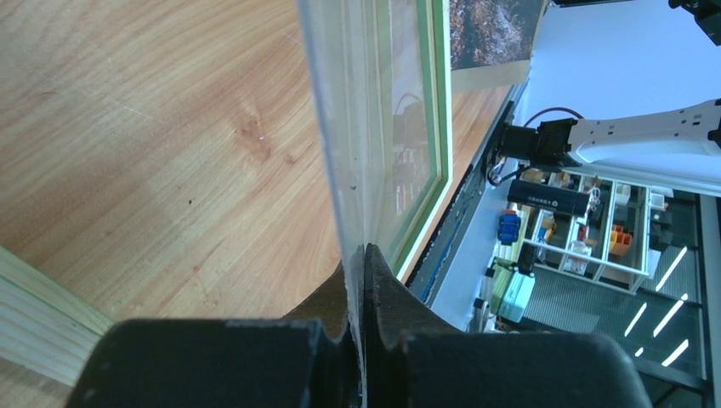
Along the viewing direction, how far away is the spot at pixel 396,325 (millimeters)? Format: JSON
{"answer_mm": 73}
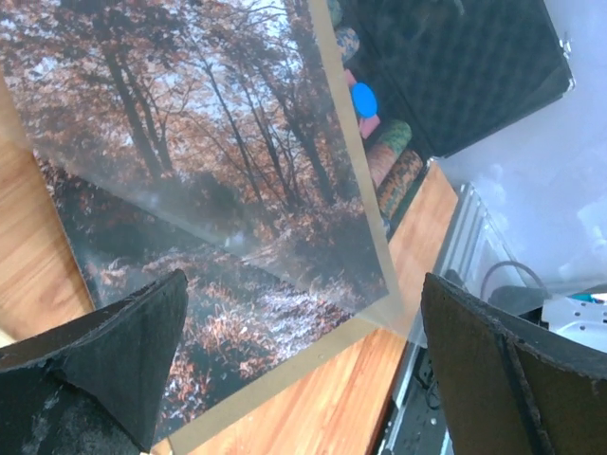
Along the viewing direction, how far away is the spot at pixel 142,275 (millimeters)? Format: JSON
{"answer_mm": 324}
